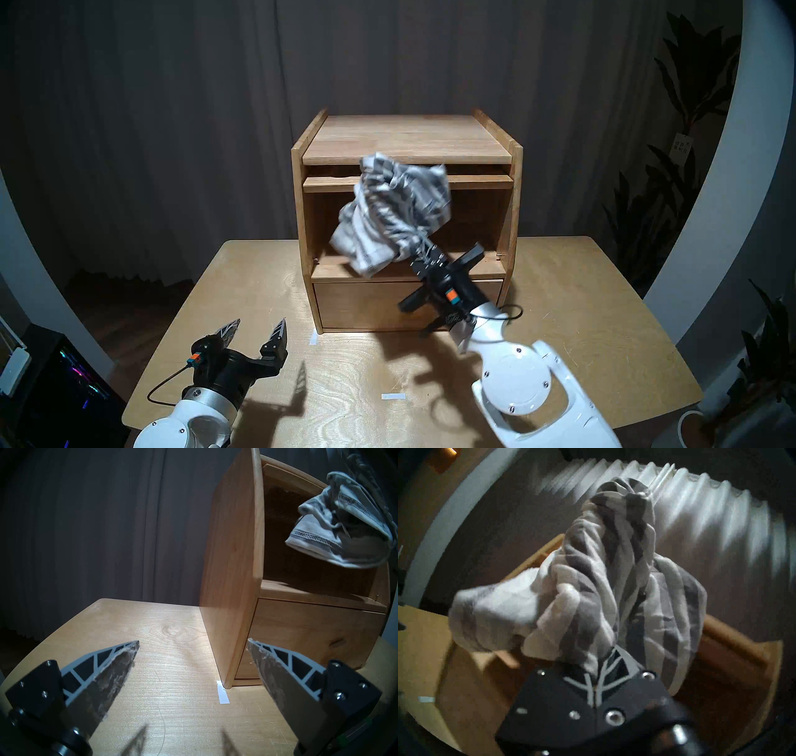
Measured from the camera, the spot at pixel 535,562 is 25.1 centimetres away.
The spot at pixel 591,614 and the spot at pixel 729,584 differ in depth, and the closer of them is the spot at pixel 591,614.
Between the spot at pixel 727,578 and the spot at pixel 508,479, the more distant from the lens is the spot at pixel 508,479.
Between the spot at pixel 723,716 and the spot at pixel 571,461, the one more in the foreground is the spot at pixel 723,716.
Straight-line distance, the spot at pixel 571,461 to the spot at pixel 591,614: 274.4 centimetres.
